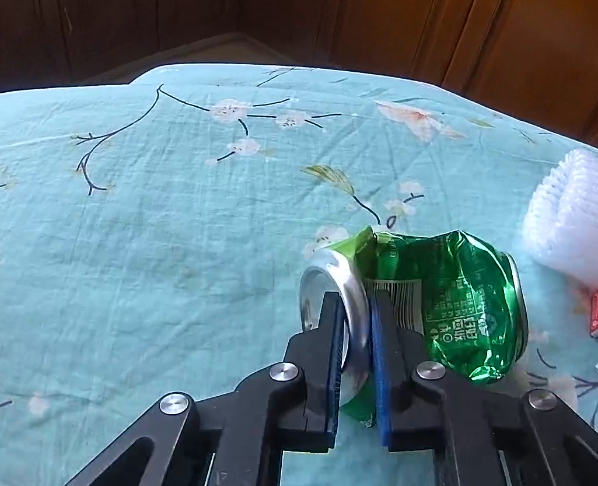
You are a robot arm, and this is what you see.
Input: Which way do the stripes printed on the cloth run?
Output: The cloth isn't striped; it is printed with flowers and branches.
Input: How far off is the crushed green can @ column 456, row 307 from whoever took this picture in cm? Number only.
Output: 12.5
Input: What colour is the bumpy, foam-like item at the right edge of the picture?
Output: It is white.
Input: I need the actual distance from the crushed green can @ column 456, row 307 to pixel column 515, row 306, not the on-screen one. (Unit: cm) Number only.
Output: 2.3
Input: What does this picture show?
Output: A black two-fingered gripper is at a crushed green can lying on a light blue cloth with flowers and branches, with a white foam-like item to the right.
